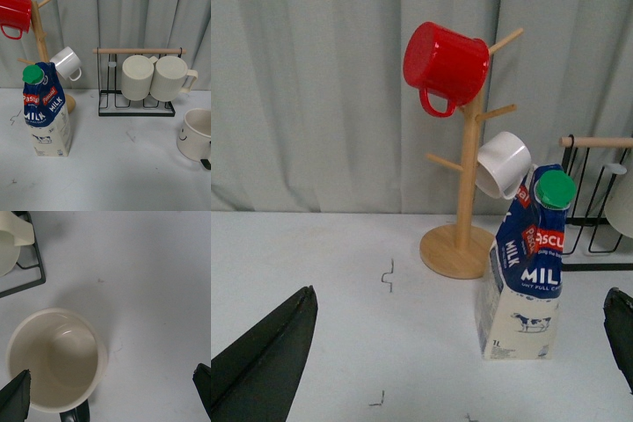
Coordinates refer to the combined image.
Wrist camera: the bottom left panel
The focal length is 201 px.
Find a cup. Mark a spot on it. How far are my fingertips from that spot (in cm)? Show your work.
Where the fingertips would meet: pixel (103, 370), depth ≈ 10.0 cm
Cup: pixel (56, 358), depth ≈ 26.6 cm
Ahead = object depth - fingertip depth = 26.6 - 10.0 = 16.6 cm
Right of the fingertips ≈ -4.9 cm
Down from the fingertips ≈ 2.1 cm
Distance = √(ahead² + right² + down²) = √(16.6² + (-4.9)² + 2.1²) = 17.4 cm
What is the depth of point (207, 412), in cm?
9.0
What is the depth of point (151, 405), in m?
0.237
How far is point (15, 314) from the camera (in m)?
0.287
